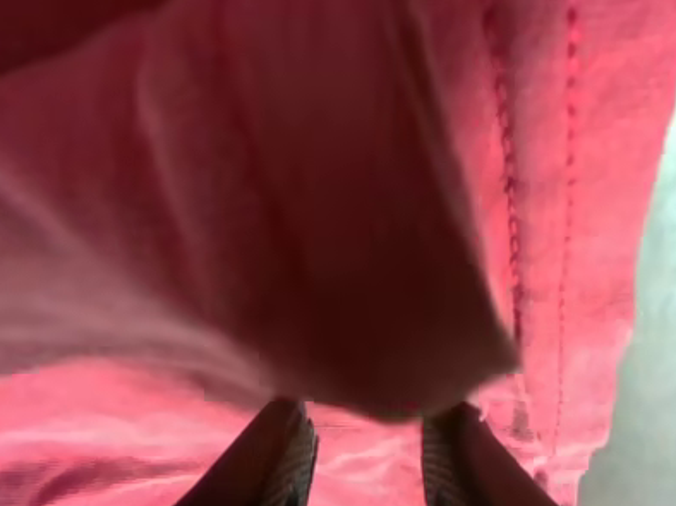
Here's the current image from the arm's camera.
Lateral shift needed to align the end effector with the stitched hem near column 541, row 165, in cm?
Answer: Right 1.9 centimetres.
State the up/down offset of the stitched hem near column 541, row 165 from the gripper's pointing line in the tool frame. (Unit: cm)
Answer: Up 5.1 centimetres.
